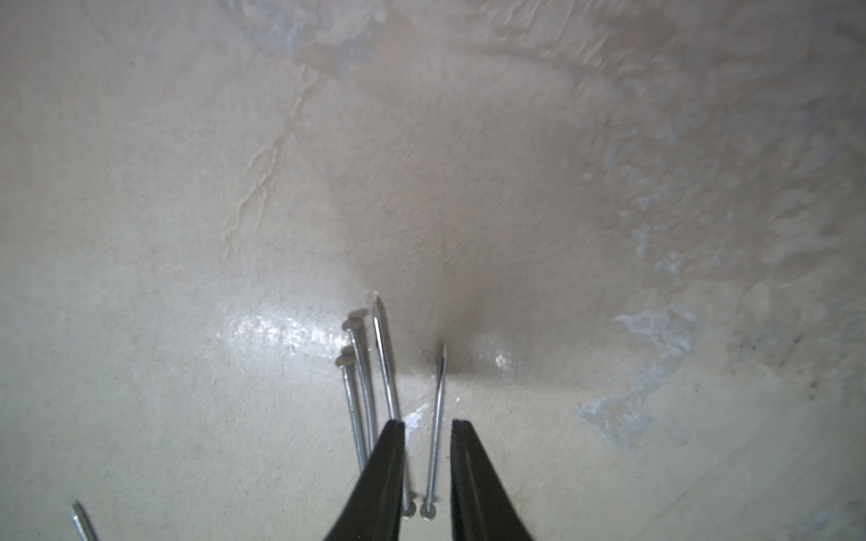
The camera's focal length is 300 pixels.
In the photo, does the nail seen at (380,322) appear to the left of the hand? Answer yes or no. yes
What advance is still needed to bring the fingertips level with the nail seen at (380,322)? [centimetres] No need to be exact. 3 centimetres
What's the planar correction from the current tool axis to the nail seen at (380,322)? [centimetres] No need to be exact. left by 2 centimetres, up by 2 centimetres
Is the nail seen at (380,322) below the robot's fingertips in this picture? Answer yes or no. no
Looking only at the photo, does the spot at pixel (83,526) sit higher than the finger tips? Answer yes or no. no
